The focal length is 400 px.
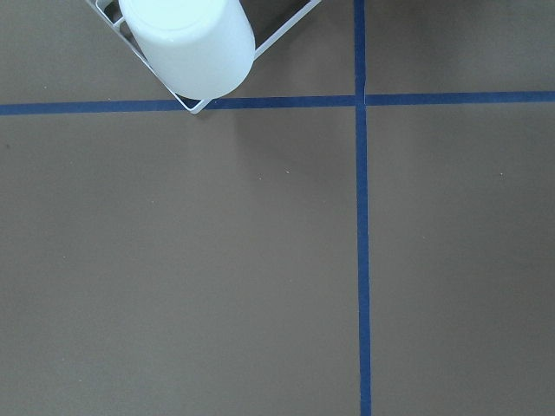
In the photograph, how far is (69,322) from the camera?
1.221ft

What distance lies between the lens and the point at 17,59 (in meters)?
0.369

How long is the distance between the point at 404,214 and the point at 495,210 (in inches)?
3.21

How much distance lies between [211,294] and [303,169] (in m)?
0.141

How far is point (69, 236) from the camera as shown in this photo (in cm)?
37.1

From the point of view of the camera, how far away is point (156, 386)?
371mm

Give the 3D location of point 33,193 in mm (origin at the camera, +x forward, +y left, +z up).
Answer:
(371, 225, 15)

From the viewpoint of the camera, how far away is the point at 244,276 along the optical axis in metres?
0.368

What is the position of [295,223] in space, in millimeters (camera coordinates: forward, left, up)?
(366, -16, -12)

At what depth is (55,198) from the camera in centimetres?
37.0

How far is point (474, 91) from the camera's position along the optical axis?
0.361 meters

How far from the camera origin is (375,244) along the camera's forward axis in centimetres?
36.5

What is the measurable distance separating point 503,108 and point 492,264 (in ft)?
0.461

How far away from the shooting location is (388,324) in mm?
366

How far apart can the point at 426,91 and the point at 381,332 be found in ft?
0.726

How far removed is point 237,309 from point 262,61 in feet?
0.743

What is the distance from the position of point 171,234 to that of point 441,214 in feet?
0.806

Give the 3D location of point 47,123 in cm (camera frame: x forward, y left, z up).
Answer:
(37.0, 21.2, 8.0)
